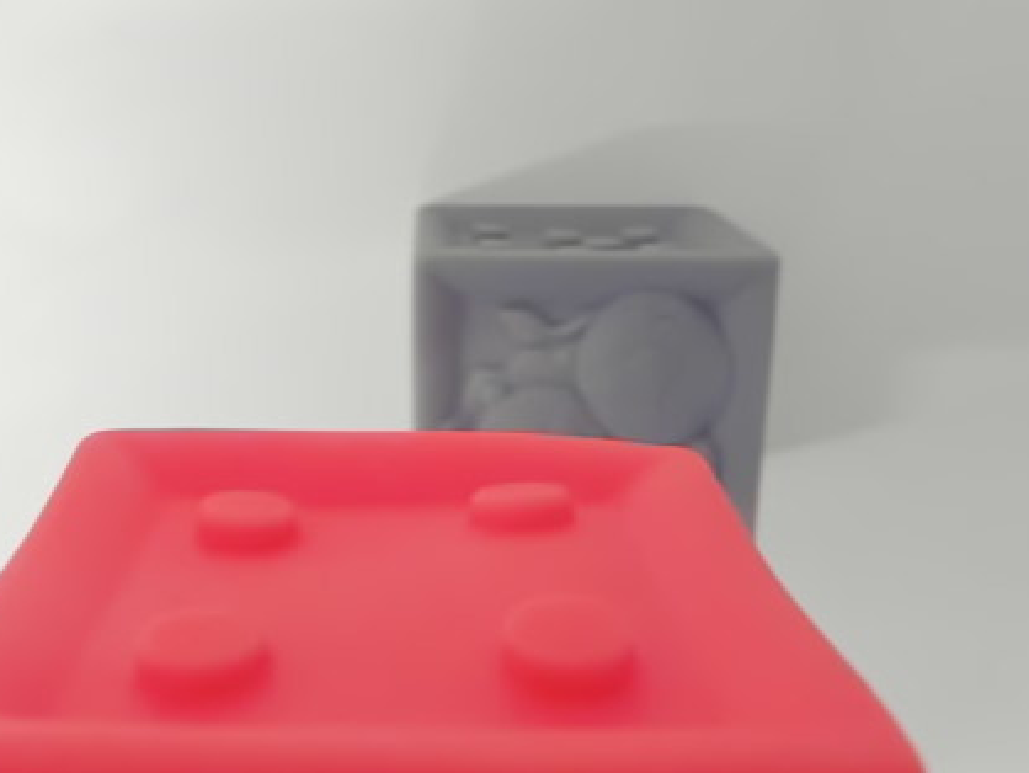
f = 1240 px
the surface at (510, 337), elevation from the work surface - 0.051 m.
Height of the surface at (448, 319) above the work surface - 0.052 m.
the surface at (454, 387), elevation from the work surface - 0.052 m.
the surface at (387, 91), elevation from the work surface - 0.000 m.
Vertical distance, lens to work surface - 0.236 m.
